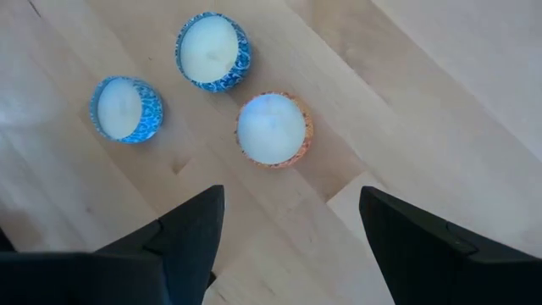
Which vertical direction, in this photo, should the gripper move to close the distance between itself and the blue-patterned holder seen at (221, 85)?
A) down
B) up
B
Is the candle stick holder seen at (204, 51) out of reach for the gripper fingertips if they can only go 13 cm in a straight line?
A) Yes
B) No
A
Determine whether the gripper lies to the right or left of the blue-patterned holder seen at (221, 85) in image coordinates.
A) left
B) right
B
